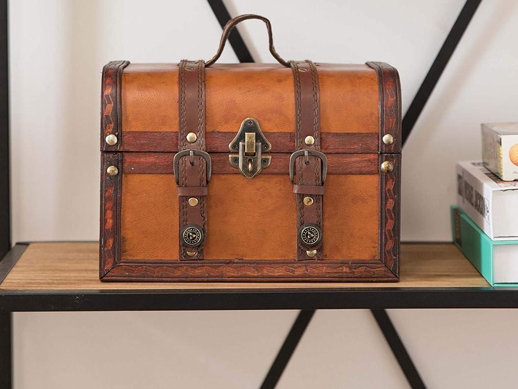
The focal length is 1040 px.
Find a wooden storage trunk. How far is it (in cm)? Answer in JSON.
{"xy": [249, 172], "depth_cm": 100.4}
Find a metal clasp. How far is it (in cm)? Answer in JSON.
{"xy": [250, 148], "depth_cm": 100.1}
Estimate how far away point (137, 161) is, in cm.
100.3
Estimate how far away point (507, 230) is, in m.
1.01
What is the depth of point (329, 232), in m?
1.02
